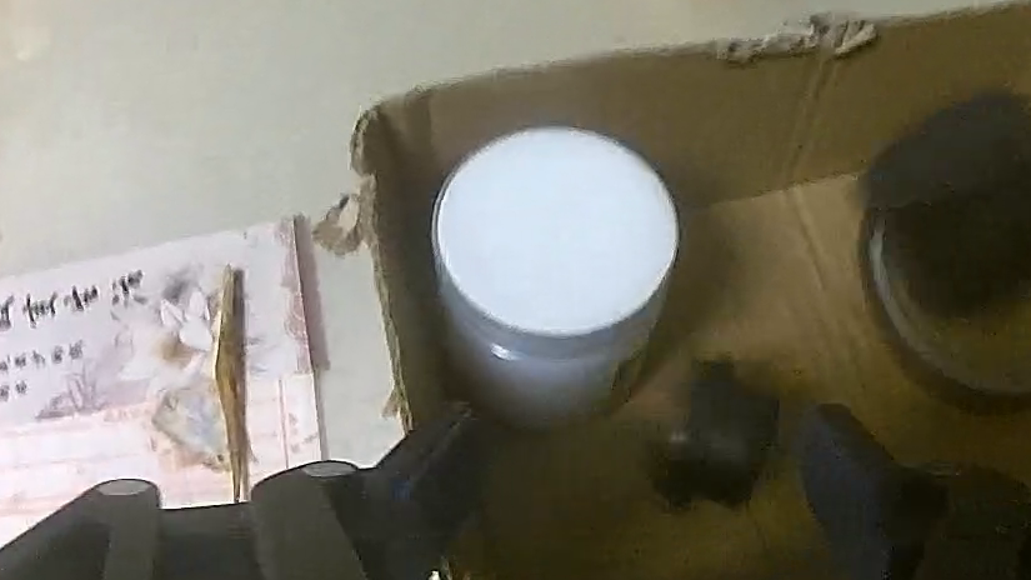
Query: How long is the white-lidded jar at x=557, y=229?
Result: 7.0 centimetres
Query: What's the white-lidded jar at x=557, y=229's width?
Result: 4.8 centimetres
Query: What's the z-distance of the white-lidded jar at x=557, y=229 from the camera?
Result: 19.7 centimetres
